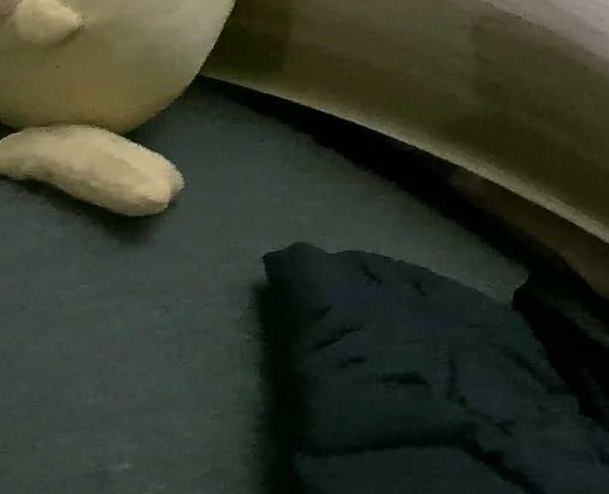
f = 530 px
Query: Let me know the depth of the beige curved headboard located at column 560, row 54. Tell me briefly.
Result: Looks like 40.8 centimetres.
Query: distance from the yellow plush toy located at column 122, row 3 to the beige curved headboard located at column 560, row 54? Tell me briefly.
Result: Best guess: 35.2 centimetres.
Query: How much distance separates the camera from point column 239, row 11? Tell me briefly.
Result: The camera is 43.8 centimetres from point column 239, row 11.
